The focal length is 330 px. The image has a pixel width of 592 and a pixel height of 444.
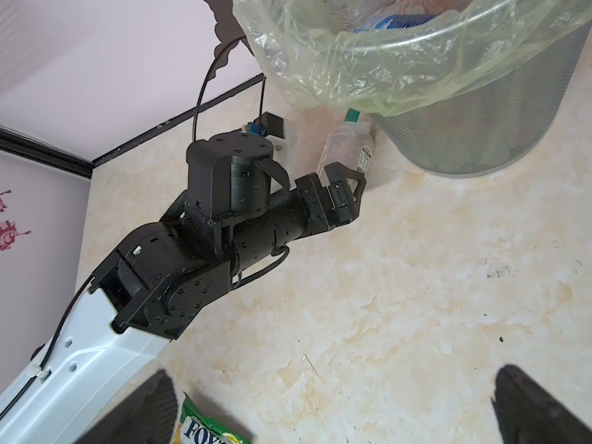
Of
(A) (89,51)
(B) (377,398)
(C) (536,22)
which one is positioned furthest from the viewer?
(A) (89,51)

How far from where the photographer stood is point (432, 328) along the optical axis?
15.13 inches

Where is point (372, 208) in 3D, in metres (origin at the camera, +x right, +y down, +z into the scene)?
(0.110, -0.020, 0.457)

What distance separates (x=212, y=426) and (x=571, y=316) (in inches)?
18.50

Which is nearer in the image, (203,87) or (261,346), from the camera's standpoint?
(261,346)

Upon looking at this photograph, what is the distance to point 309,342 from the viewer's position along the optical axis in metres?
0.469

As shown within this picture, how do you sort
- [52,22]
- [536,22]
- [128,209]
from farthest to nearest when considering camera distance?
[128,209] > [52,22] > [536,22]

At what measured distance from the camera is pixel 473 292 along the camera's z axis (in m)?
0.367

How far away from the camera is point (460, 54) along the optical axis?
15.4cm

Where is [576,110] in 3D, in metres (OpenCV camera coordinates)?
(0.326, -0.121, 0.341)

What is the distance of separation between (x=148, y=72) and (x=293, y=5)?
569mm

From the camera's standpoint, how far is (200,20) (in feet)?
1.900

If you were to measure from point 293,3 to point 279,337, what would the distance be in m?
0.409

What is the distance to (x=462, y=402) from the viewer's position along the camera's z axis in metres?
0.354

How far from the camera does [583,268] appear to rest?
0.314m

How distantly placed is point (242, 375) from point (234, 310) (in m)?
0.090

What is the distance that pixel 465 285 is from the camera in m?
0.373

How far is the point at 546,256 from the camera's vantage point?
33.4 centimetres

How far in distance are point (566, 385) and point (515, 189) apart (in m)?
0.195

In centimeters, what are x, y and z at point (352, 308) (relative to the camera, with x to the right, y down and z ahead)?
(7.7, 10.6, 44.5)

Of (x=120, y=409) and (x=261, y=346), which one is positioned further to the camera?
(x=261, y=346)

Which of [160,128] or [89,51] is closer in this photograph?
[89,51]

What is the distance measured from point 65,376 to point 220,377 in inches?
11.75
